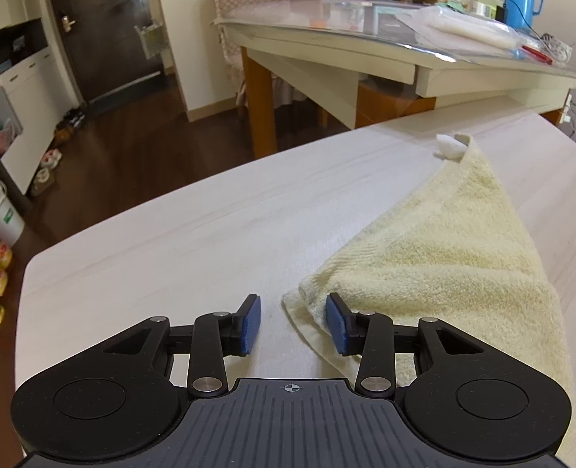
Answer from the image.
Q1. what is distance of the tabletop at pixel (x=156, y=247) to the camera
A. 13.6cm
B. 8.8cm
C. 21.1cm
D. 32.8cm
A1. C

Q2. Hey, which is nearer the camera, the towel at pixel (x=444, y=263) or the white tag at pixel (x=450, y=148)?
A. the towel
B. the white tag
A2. A

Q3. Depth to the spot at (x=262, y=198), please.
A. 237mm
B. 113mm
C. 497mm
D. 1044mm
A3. A

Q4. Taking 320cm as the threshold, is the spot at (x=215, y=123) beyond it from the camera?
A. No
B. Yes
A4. A

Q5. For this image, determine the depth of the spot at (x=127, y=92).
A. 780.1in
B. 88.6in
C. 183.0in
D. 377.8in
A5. B

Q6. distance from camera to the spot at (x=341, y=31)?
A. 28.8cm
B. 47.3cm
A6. A

